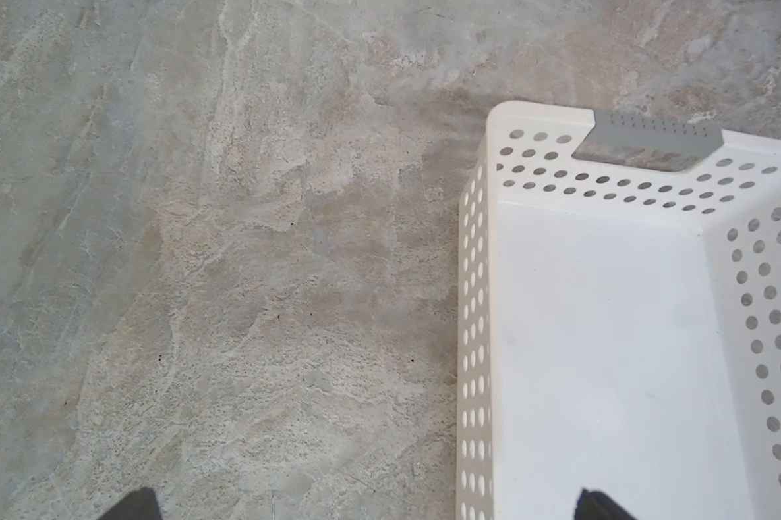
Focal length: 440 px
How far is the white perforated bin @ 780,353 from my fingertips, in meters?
0.314 m.
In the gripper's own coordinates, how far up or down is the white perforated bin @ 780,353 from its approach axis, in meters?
Down 0.085 m.
